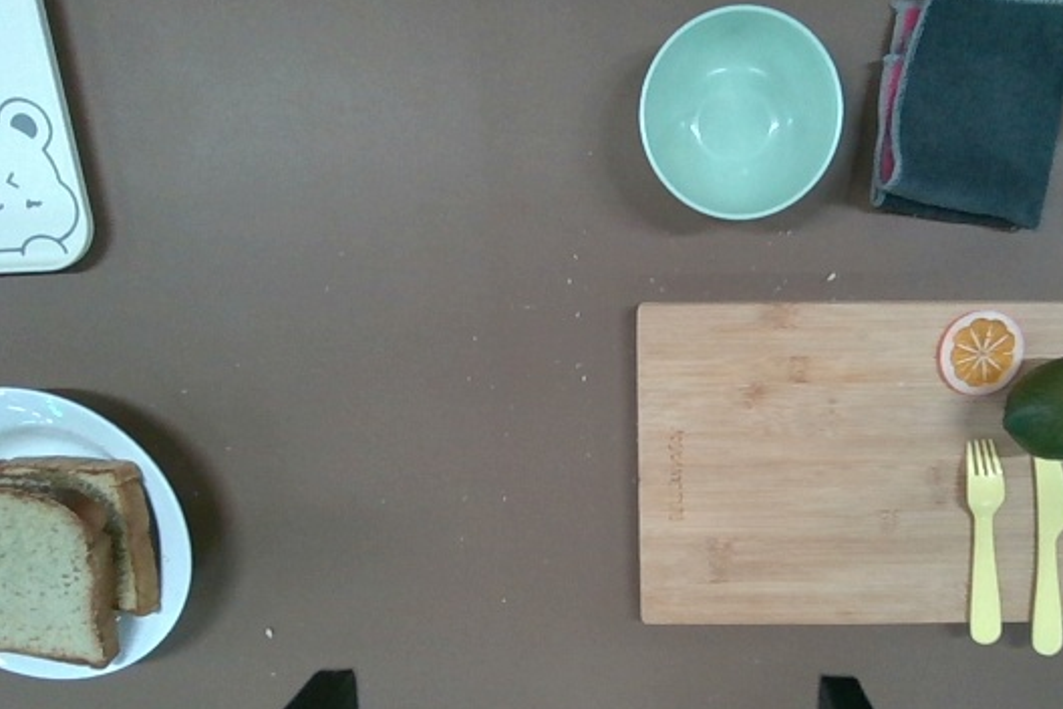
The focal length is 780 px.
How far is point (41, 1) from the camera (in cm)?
49.9
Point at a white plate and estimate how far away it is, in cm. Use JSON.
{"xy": [41, 426], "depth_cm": 54.7}
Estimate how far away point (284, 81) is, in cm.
50.9
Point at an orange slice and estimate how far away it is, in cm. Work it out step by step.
Position in the image: (979, 355)
Endpoints: (939, 352), (1023, 352)
Apparent size = 1023 - 939 = 84 px
Actual size: about 5.7 cm
Depth = focal length * actual size / apparent size = 780 * 5.7 / 84 = 52.9 cm
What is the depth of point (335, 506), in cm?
58.0
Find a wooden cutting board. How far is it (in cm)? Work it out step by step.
Position in the image: (806, 432)
Endpoints: (879, 303), (879, 621)
Apparent size = 621 - 303 = 318 px
Actual size: about 23.6 cm
Depth = focal length * actual size / apparent size = 780 * 23.6 / 318 = 57.9 cm
